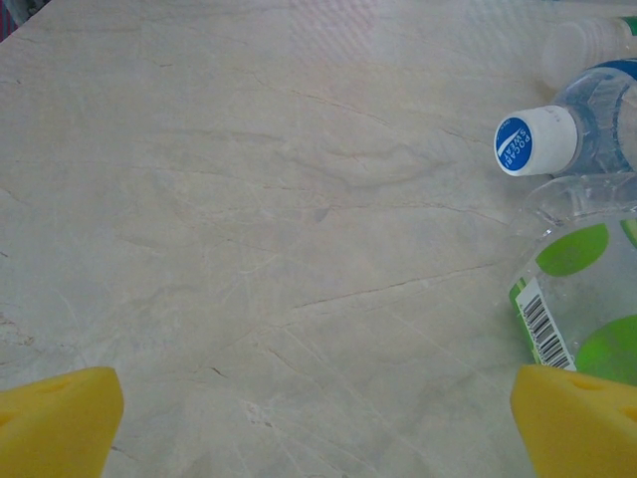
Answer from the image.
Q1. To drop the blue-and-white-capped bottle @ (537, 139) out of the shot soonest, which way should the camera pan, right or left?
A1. Left.

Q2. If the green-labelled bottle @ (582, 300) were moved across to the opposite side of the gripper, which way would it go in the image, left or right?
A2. Left.

